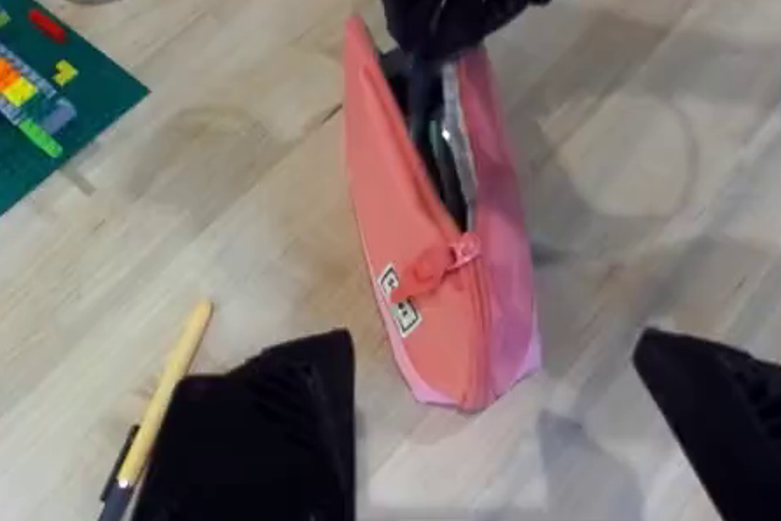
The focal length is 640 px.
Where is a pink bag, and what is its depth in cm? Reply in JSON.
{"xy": [451, 275], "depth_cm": 29.3}
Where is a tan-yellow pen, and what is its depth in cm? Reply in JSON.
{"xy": [117, 493], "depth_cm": 34.1}
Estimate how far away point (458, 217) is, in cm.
31.9
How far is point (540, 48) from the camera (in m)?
0.46
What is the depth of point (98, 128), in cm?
44.0
